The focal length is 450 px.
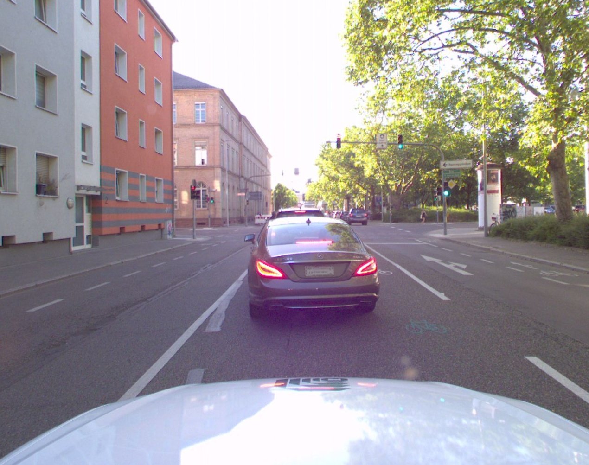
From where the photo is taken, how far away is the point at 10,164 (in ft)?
43.0

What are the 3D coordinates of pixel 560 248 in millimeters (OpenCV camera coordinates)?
(9283, 512, 15522)

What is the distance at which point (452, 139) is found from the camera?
4560 centimetres

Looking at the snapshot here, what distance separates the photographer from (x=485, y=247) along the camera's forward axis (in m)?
17.7

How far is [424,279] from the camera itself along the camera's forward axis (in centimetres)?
977

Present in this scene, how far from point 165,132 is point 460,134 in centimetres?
3281

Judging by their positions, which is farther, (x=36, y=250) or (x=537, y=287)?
(x=36, y=250)

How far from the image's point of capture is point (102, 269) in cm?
1338

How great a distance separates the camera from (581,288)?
28.2 feet

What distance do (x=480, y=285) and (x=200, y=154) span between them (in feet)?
128

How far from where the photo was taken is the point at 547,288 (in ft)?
28.6

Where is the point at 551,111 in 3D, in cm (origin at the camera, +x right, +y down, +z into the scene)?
(857, -402, 1462)

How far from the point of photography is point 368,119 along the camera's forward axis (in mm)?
49394

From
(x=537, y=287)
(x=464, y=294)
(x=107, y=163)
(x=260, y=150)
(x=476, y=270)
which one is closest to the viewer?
(x=464, y=294)

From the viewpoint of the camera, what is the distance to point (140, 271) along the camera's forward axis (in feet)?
40.7

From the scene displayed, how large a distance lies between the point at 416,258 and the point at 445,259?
869mm

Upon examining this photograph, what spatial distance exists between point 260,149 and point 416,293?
232ft

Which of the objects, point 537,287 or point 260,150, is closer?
point 537,287

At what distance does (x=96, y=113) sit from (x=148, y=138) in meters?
5.73

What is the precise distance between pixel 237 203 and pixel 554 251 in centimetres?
4265

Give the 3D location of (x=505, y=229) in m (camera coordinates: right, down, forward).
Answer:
(9.53, -0.19, 20.11)

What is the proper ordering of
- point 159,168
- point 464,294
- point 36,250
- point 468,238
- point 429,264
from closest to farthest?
point 464,294, point 429,264, point 36,250, point 468,238, point 159,168

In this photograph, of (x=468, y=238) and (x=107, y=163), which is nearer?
(x=107, y=163)
